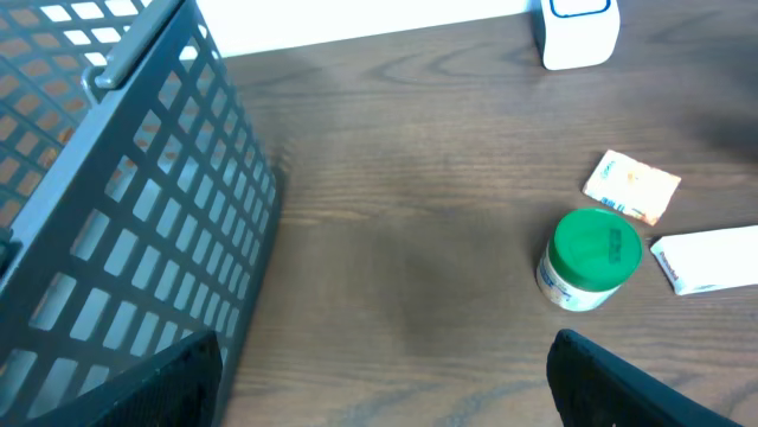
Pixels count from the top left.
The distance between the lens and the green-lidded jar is 0.303 metres.
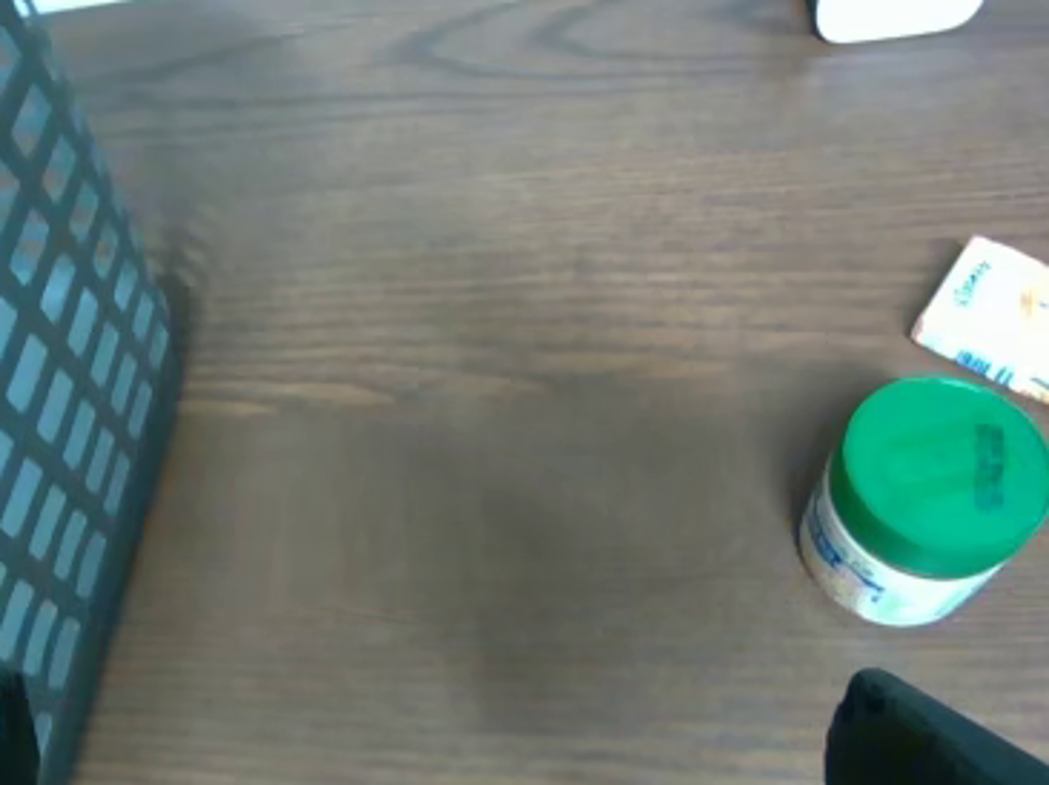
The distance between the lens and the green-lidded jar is 0.303 metres.
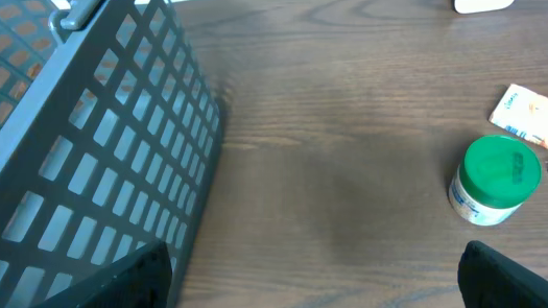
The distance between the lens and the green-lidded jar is 0.304 metres.
